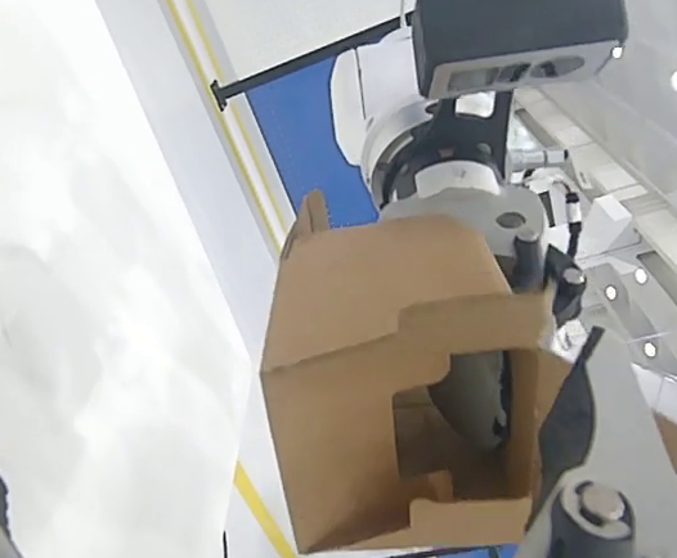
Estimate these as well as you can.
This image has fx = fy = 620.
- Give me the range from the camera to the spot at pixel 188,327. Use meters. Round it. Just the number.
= 0.59
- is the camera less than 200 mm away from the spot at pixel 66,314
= No.
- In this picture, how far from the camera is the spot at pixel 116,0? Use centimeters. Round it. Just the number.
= 221
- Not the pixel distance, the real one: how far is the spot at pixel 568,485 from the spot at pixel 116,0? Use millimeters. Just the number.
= 2513
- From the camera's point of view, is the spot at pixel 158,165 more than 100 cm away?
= No.
